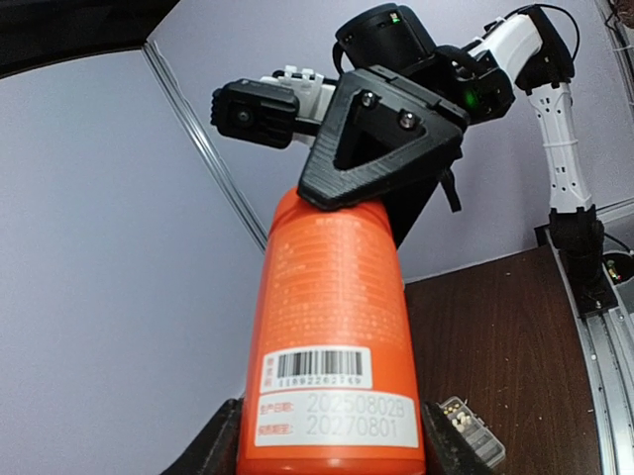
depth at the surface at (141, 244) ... 0.680 m
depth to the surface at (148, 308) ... 0.647 m
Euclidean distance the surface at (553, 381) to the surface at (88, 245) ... 0.856 m
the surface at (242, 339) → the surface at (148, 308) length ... 0.269 m
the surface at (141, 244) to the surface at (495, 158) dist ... 0.804 m
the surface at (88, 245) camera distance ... 0.574 m
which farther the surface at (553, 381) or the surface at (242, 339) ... The surface at (242, 339)
